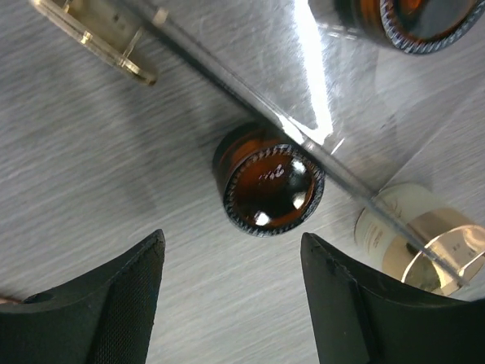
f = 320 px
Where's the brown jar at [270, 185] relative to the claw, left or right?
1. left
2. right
2
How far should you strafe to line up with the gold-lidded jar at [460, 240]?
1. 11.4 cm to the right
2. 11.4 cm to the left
1
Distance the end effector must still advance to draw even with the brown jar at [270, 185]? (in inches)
0.3 in.
